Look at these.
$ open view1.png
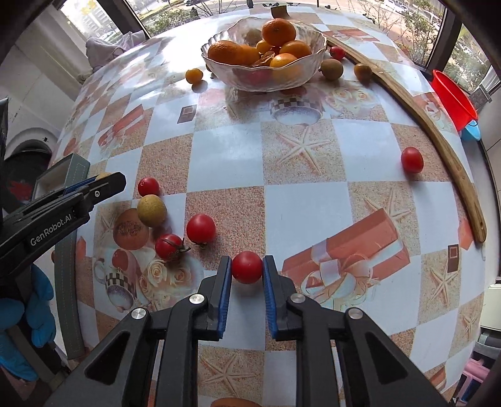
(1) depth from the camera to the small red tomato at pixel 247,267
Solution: ~11.0 centimetres.
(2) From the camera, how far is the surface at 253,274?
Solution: ~11.1 centimetres.
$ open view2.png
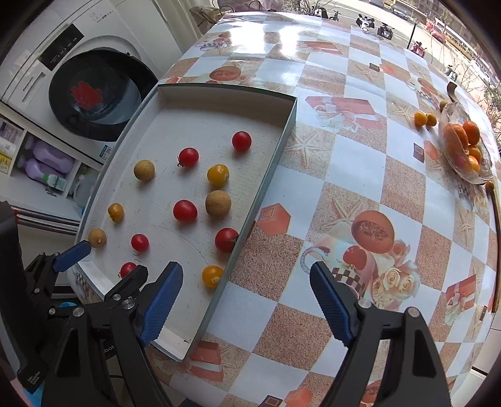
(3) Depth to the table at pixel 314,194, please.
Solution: ~18.1 centimetres.
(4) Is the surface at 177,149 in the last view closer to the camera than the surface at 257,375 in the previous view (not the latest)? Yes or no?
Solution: No.
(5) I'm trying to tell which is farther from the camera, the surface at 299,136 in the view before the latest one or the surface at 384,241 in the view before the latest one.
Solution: The surface at 299,136 in the view before the latest one.
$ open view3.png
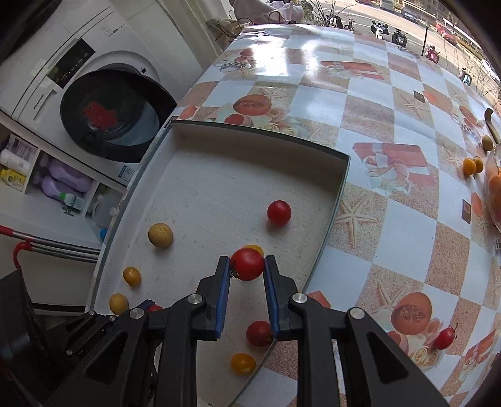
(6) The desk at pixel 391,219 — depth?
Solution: ~13.9 centimetres.
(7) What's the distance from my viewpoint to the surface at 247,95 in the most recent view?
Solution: ~23.2 centimetres.
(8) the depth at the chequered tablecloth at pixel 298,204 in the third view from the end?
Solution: ~13.8 centimetres.
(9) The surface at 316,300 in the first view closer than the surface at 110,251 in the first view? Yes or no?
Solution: Yes.
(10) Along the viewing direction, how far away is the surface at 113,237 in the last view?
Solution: ~19.3 centimetres.
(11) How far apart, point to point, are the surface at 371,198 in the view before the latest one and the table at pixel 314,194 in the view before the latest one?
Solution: ~6.3 centimetres.
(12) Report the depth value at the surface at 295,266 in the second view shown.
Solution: ~17.0 centimetres.
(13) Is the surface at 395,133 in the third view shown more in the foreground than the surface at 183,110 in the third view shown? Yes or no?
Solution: Yes.
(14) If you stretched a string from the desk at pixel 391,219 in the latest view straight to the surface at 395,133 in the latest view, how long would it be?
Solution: ~10.5 centimetres.
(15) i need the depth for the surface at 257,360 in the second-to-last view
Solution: ~15.5 centimetres.
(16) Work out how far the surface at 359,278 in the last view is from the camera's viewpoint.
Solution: ~13.7 centimetres.
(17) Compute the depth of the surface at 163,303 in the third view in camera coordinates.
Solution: ~17.8 centimetres.
